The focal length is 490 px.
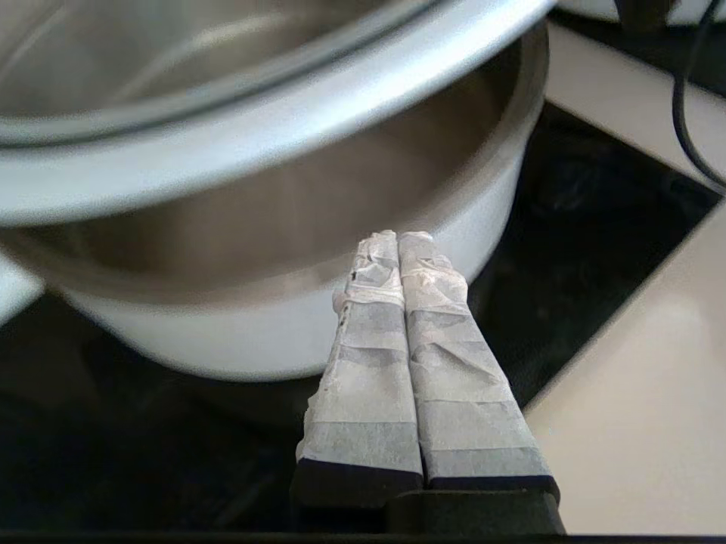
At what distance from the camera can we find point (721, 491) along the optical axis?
23.9 centimetres

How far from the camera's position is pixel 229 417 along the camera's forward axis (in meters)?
0.277

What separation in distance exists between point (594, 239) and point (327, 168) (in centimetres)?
18.8

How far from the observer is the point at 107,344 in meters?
0.308

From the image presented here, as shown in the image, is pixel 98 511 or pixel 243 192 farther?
pixel 243 192

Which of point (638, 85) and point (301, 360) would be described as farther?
point (638, 85)

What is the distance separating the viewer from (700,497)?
23.8 centimetres

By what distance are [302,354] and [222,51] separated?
0.917ft

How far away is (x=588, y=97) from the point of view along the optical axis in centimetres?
39.0

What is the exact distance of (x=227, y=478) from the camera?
0.855 feet

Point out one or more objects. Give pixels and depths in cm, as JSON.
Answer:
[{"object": "pot", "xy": [249, 333], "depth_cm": 22.5}]

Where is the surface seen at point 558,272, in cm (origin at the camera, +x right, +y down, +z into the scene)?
(12.3, 0.0, 31.2)

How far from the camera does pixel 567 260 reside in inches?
12.41

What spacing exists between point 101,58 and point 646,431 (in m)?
0.425

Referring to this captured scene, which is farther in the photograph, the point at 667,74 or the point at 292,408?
the point at 667,74

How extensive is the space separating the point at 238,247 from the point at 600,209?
24.5 centimetres

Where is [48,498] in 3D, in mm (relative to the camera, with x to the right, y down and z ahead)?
(-172, 124, 263)

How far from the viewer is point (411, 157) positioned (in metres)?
0.354
